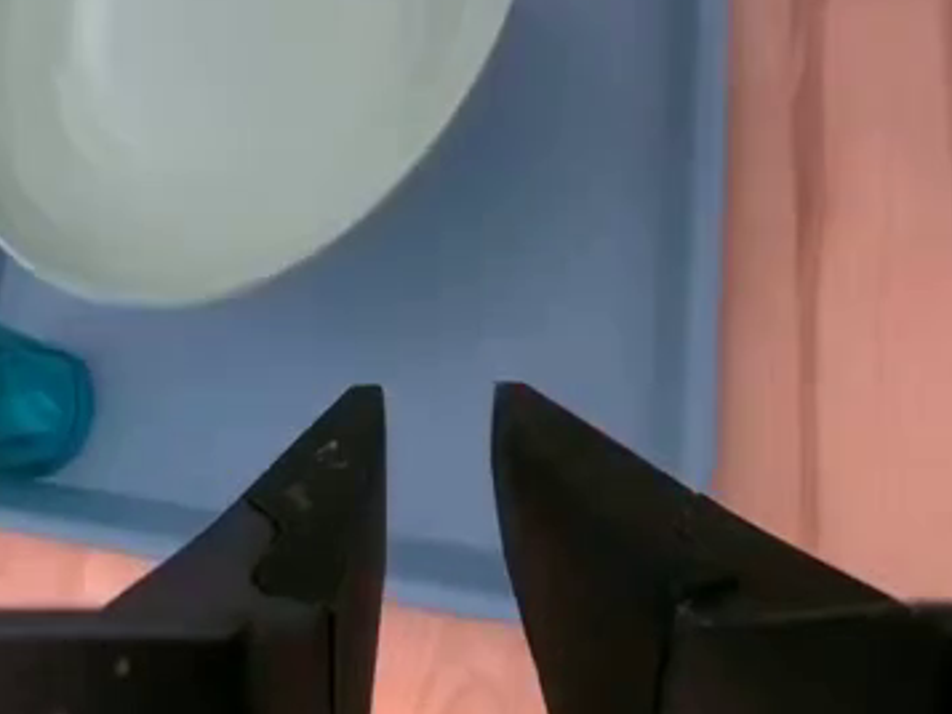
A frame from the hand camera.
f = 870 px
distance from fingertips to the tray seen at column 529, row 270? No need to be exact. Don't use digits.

Twenty-three centimetres.

